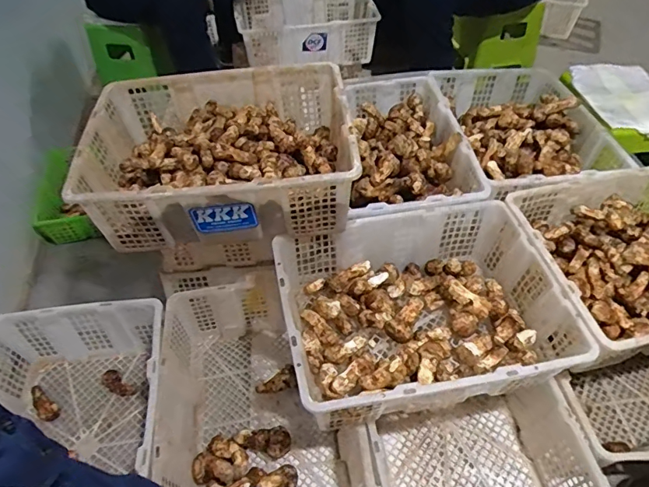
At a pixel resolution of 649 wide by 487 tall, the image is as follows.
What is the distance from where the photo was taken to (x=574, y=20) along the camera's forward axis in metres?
2.142

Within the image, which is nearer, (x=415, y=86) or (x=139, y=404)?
(x=139, y=404)

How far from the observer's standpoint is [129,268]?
1.331m

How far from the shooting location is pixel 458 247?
1004 millimetres

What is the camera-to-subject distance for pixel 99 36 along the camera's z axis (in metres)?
1.652

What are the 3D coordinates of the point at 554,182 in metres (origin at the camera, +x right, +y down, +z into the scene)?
(0.482, -0.128, 0.960)

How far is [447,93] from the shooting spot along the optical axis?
1.344 m

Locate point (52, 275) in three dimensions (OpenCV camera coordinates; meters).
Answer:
(-0.754, 0.090, 1.269)

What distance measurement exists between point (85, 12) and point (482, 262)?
63.21 inches

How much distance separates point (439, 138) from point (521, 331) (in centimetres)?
52.0

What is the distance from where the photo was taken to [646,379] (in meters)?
1.029

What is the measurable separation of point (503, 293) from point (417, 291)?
0.172 metres

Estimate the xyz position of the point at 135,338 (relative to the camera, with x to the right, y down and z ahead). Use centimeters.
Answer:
(-44.3, 22.4, 107.5)

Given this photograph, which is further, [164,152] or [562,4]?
[562,4]

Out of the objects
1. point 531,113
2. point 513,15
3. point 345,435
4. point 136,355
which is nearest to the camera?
point 345,435

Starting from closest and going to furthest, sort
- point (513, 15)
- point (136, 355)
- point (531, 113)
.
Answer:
point (136, 355)
point (531, 113)
point (513, 15)

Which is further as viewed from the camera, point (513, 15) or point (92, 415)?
point (513, 15)

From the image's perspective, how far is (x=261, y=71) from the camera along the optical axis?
96.4 centimetres

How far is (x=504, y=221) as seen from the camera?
0.957m

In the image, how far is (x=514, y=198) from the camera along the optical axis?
94.5 cm

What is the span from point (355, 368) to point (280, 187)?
1.123ft

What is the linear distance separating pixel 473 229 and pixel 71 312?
876 millimetres

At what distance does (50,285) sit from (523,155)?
1.235 m
